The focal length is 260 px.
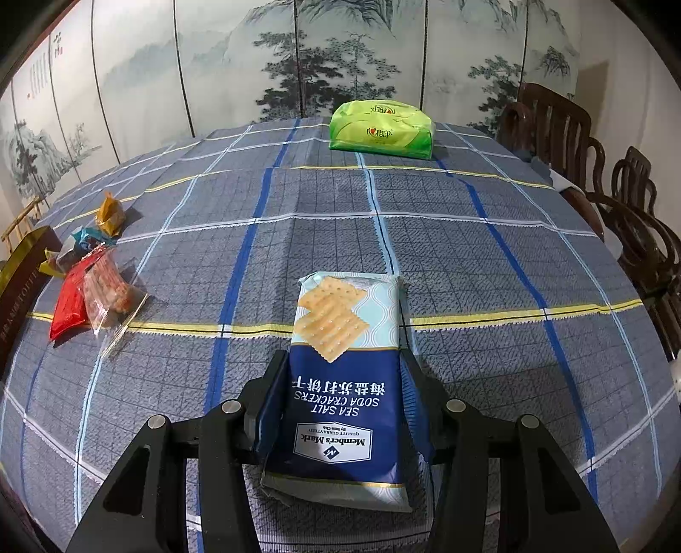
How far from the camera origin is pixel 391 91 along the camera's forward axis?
32.10 inches

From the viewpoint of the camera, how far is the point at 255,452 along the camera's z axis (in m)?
0.06

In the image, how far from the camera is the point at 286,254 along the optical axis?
0.590 ft

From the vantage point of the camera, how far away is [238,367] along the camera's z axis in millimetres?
125

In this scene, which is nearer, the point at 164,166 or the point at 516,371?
the point at 516,371

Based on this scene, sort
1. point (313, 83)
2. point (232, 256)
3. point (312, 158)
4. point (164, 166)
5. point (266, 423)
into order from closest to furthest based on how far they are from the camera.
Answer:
1. point (266, 423)
2. point (232, 256)
3. point (312, 158)
4. point (164, 166)
5. point (313, 83)

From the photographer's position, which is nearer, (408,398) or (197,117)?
(408,398)

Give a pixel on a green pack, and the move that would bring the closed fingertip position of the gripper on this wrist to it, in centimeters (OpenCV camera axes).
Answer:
[381, 130], offset (4.9, -23.2, 15.0)

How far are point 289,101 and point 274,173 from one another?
0.81 metres

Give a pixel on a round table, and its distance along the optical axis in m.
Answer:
(468, 238), 0.190 m

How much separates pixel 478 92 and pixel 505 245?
112.7 centimetres

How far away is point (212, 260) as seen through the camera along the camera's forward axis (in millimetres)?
179

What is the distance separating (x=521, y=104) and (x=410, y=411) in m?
1.28

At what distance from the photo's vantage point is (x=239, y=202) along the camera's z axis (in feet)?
0.77

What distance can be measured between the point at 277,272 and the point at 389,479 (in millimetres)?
136

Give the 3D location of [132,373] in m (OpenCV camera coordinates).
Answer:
(-0.129, 0.052, 0.117)

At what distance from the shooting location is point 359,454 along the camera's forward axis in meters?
0.08

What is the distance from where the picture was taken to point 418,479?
8.8 centimetres

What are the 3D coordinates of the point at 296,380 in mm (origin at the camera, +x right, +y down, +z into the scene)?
(-19, 39, 105)
